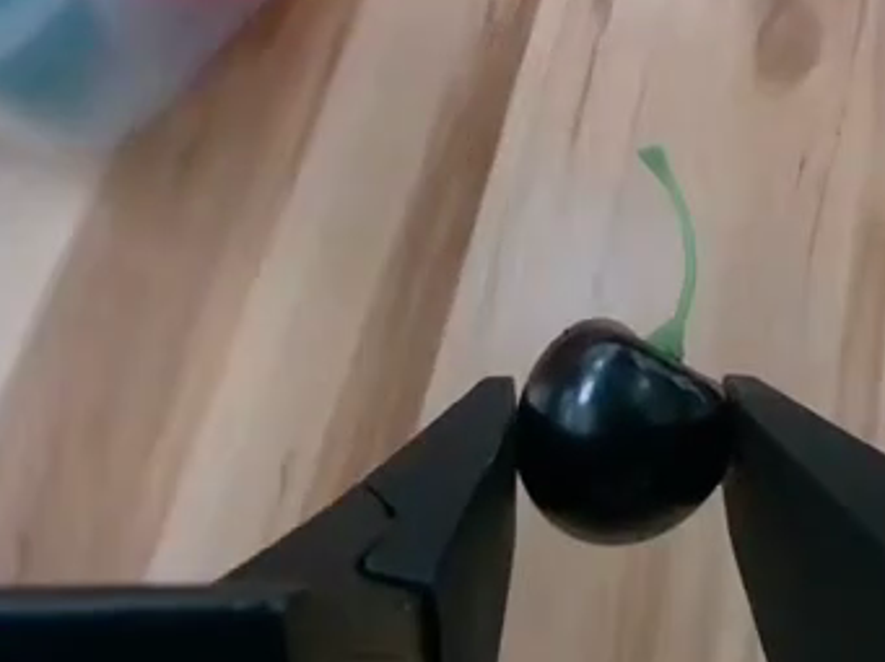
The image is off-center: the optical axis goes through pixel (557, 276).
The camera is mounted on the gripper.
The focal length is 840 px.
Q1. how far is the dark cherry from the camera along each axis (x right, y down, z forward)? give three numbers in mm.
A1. (7, 16, 93)

